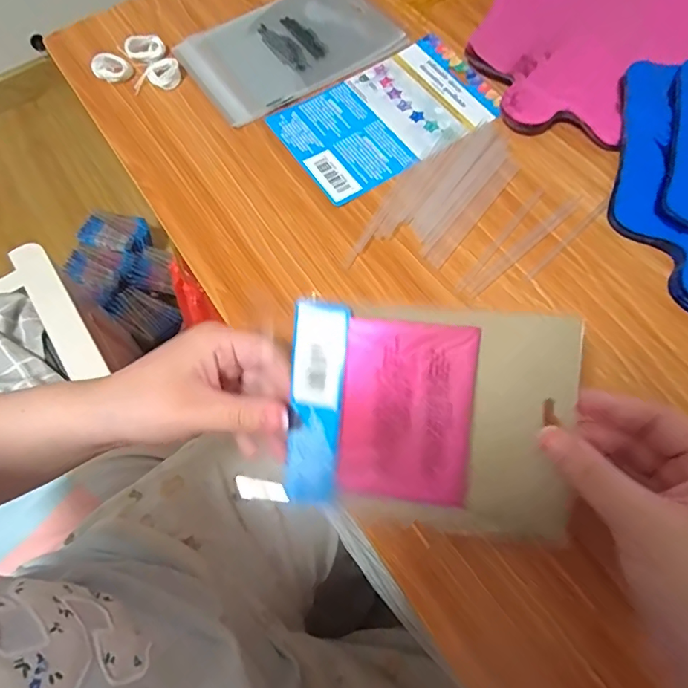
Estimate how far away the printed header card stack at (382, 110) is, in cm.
42.0
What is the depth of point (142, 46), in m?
0.444
